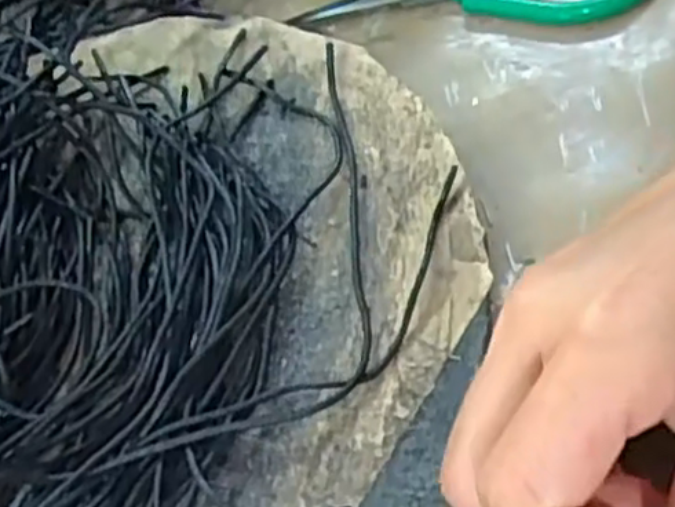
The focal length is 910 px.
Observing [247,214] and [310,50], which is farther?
[310,50]

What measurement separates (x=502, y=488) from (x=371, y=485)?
123mm

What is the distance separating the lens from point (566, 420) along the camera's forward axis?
0.579 ft

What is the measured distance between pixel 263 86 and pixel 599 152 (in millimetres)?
144

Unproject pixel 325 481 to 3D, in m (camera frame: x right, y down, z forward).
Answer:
(-0.003, 0.072, 0.298)

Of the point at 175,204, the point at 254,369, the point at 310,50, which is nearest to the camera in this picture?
the point at 254,369

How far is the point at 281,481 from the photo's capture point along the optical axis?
0.301 metres

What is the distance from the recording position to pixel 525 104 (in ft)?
1.254

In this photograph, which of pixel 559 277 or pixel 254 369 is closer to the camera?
pixel 559 277

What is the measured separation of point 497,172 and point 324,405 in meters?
0.122

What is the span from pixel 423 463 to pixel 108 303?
0.129 m

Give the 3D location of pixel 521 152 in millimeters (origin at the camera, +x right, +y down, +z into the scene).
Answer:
(76, -42, 370)

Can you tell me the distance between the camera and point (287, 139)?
1.227 ft

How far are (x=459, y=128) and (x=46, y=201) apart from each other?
0.540 feet

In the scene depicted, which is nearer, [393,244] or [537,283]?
[537,283]

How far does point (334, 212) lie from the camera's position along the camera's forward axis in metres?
0.351

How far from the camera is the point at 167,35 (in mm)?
411

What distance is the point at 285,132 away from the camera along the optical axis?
0.375 meters

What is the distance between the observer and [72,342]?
335 mm

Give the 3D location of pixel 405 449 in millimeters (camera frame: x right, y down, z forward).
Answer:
(22, 63, 299)

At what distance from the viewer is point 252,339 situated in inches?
12.88

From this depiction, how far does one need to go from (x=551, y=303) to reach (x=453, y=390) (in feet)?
0.379

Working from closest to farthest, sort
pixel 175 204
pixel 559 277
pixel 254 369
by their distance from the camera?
1. pixel 559 277
2. pixel 254 369
3. pixel 175 204
